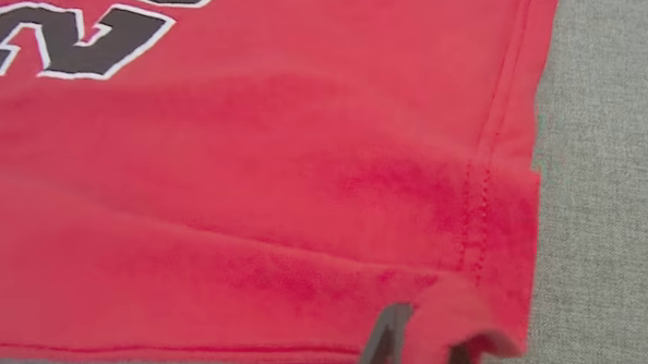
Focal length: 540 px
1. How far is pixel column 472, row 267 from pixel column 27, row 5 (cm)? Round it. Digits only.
22
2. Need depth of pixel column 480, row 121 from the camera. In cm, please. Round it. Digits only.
20
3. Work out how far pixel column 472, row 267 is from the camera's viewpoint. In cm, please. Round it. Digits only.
17
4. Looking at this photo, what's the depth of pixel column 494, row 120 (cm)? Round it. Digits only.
20
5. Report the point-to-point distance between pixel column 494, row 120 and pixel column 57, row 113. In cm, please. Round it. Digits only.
16
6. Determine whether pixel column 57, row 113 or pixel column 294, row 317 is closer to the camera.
pixel column 294, row 317
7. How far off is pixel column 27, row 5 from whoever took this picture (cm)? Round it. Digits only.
27
